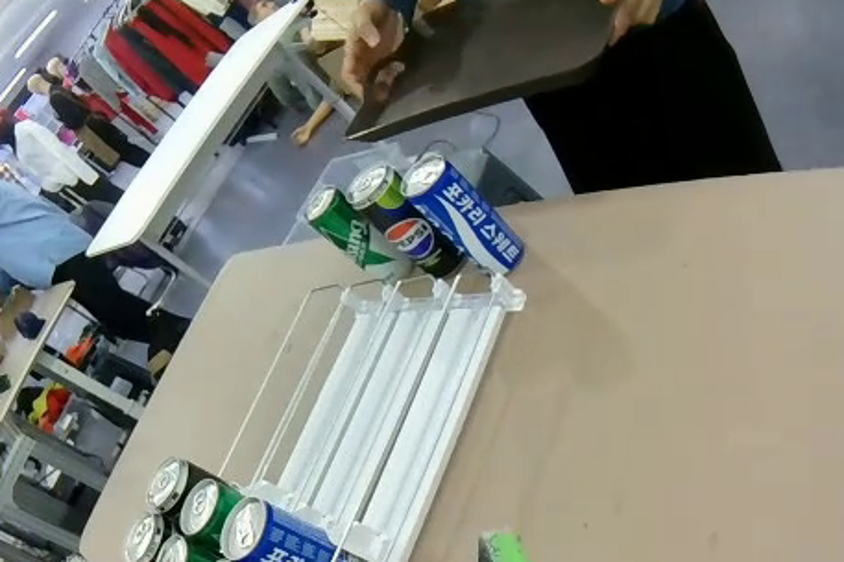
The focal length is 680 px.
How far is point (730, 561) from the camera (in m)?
0.358
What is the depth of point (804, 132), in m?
1.415
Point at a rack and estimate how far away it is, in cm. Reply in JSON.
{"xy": [357, 455], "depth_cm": 65.7}
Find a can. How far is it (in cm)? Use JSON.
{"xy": [438, 187], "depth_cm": 57.9}
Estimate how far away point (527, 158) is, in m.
2.192
